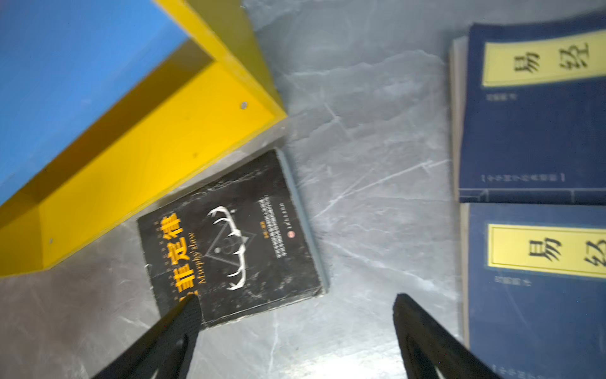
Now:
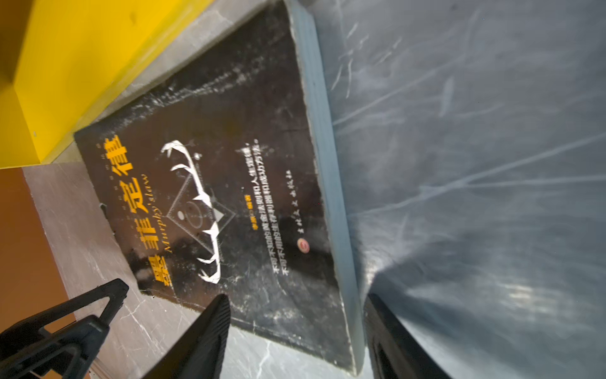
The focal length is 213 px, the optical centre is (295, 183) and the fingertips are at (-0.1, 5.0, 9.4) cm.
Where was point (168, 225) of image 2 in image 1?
[206, 262]
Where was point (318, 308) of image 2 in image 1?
[302, 265]
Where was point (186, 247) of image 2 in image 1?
[218, 272]
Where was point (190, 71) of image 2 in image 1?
[232, 173]
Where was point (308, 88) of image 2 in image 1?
[285, 173]
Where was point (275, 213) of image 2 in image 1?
[277, 224]
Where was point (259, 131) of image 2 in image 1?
[267, 191]
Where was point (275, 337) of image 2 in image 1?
[282, 302]
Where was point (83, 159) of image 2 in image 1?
[141, 234]
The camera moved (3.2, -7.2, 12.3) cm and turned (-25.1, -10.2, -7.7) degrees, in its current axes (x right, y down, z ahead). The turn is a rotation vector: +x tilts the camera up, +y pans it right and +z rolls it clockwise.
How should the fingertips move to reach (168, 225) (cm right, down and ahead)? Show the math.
Same point in image 1: (206, 262)
Lens distortion: small
With the camera's turn undone = (206, 262) rotated by (25.1, 10.2, 7.7) degrees = (249, 155)
Shift in x = 249 - 168 = 81 px
Pixels from centre = 249 - 295 = -46 px
Depth = (focal length * move right - pixels from centre * move ahead) / shift = (213 * 3.2 - (-46) * 12.3) / 81 = (681.6 - (-565.8)) / 81 = 1247.4 / 81 = 15.4 cm
Right of the camera: about -9.2 cm
Down from the camera: about 2.8 cm
From the fingertips = (right, down, depth) - fingertips = (-9.2, 2.8, 15.4) - (-0.1, 5.0, 9.4) = (-9.1, -2.2, 6.0) cm
Between the fingers? no
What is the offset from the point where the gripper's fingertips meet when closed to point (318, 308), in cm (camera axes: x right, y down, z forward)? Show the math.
Same point in image 1: (302, 265)
Lens distortion: small
With the camera's turn undone = (302, 265) rotated by (25.1, 10.2, 7.7) degrees = (335, 171)
Shift in y = 171 - 308 = -137 px
Pixels from centre = 171 - 183 = -12 px
Depth = (focal length * move down - pixels from centre * move ahead) / shift = (213 * (-7.2) - (-12) * 12.3) / (-137) = (-1533.6 - (-147.6)) / (-137) = -1386 / (-137) = 10.1 cm
Right of the camera: about 1.1 cm
Down from the camera: about 5.5 cm
From the fingertips = (right, down, depth) - fingertips = (1.1, 5.5, 10.1) - (-0.1, 5.0, 9.4) = (1.2, 0.5, 0.7) cm
Between the fingers? yes
